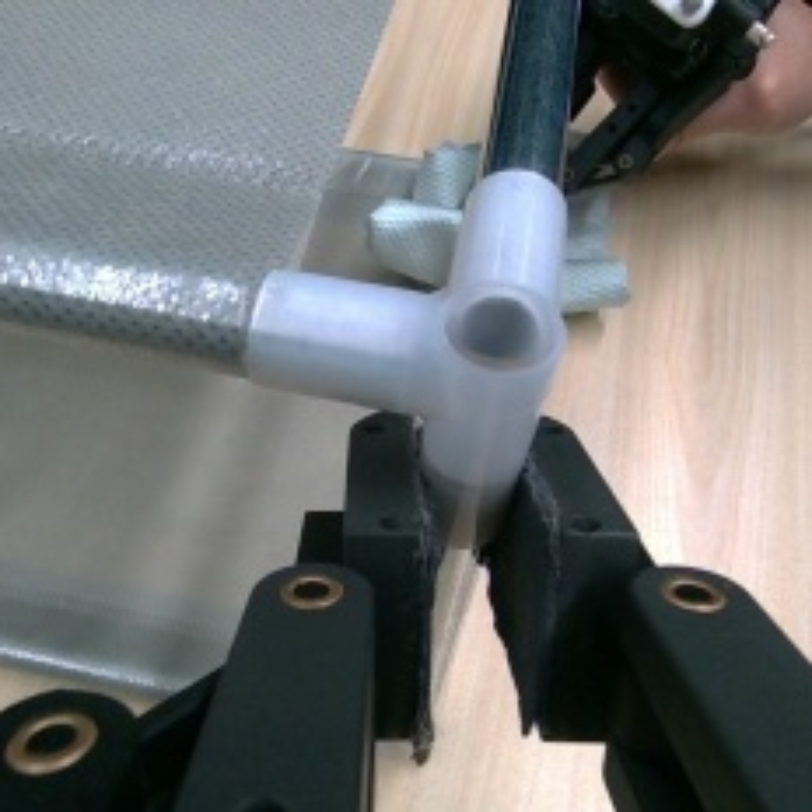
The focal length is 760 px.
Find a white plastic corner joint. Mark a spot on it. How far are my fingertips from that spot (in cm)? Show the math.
Where the fingertips would meet: pixel (453, 470), depth ~ 11.4 cm
White plastic corner joint: pixel (442, 358), depth ~ 7.7 cm
Ahead = object depth - fingertip depth = 7.7 - 11.4 = -3.7 cm
Right of the fingertips ~ -0.4 cm
Down from the fingertips ~ -1.4 cm
Straight-line distance = sqrt(ahead**2 + right**2 + down**2) = sqrt((-3.7)**2 + (-0.4)**2 + (-1.4)**2) = 4.0 cm
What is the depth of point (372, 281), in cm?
33.6
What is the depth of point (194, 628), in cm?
25.1
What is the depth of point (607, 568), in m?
0.077
